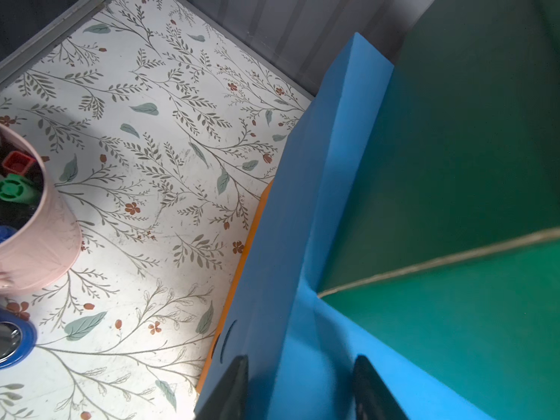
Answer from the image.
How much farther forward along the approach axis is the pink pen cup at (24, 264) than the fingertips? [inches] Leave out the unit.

3.3

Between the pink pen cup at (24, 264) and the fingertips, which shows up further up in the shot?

the pink pen cup at (24, 264)

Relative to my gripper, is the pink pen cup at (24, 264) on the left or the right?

left

